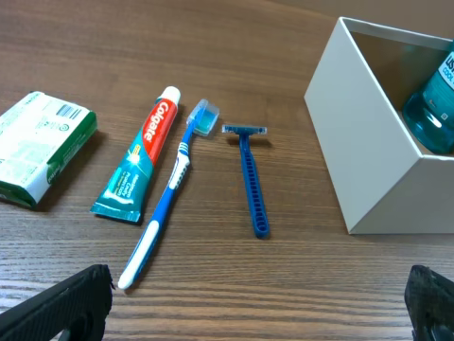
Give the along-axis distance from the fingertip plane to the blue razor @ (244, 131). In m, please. The blue razor @ (244, 131): 0.210 m.
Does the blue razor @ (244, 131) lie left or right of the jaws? Easy: left.
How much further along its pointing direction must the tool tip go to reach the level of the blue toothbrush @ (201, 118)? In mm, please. I'd say 215 mm.
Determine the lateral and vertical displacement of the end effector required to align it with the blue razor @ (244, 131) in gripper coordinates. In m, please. Go 0.016 m left and 0.023 m down.
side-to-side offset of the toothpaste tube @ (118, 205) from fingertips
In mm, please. I'd say 102 mm left.
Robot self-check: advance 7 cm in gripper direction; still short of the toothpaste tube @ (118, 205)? Yep.
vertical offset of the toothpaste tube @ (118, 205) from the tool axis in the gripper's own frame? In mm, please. The gripper should go 47 mm down.
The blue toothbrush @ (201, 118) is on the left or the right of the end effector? Should be left.
